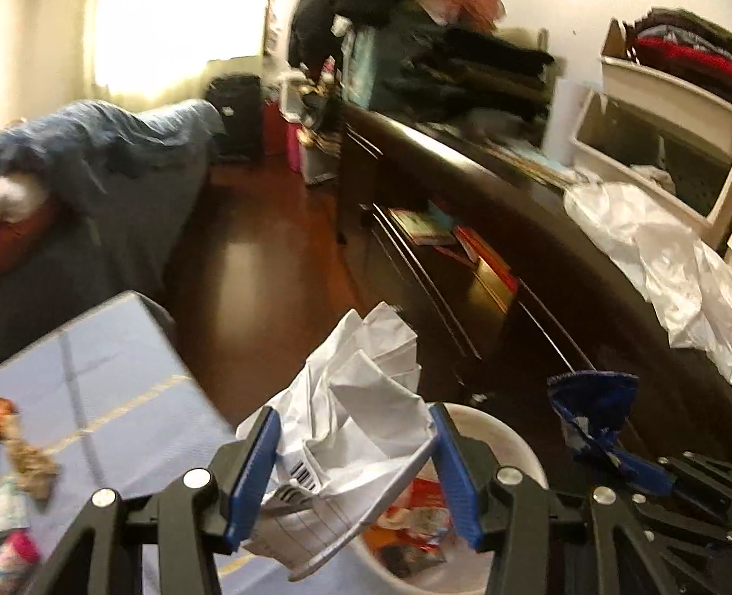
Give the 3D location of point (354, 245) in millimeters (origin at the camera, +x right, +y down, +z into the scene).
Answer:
(-40, -186, 1209)

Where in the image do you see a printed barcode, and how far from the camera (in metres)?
(304,475), 0.095 metres

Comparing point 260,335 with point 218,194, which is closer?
point 260,335

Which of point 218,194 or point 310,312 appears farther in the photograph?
point 218,194

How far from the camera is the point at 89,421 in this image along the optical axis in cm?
19.5

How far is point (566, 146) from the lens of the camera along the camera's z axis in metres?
0.526

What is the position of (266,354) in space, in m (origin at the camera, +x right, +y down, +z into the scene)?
(-0.295, 0.166, 0.956)

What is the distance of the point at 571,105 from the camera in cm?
48.6

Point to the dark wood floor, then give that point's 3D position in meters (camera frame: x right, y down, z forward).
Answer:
(256, 268), at (-0.438, -0.119, 1.299)

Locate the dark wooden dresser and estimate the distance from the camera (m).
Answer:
[546,268], 0.351 m

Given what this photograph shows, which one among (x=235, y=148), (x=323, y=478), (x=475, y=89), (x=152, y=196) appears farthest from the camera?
(x=235, y=148)

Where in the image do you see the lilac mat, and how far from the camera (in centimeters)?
[124,378], 23.7 centimeters

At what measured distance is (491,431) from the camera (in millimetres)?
346

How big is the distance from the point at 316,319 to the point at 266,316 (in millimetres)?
170

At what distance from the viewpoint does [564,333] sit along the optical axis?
0.333 m

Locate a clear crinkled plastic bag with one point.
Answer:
(683, 268)

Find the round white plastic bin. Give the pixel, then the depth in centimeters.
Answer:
[516,444], 32.1 centimeters

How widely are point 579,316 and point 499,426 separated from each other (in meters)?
0.150

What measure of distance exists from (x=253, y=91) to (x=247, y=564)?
2778 millimetres

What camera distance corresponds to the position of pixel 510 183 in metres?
0.397

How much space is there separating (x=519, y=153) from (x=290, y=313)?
0.851 m

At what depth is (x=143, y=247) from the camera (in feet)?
2.505

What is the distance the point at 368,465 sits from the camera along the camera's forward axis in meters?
0.101
